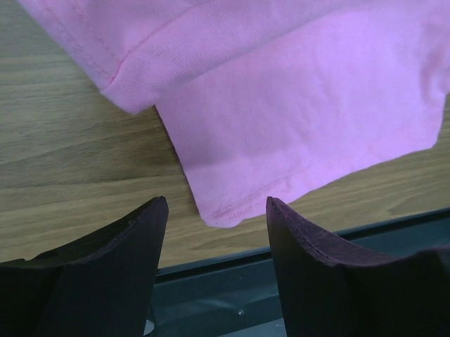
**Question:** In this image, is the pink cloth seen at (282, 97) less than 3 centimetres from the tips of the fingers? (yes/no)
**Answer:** No

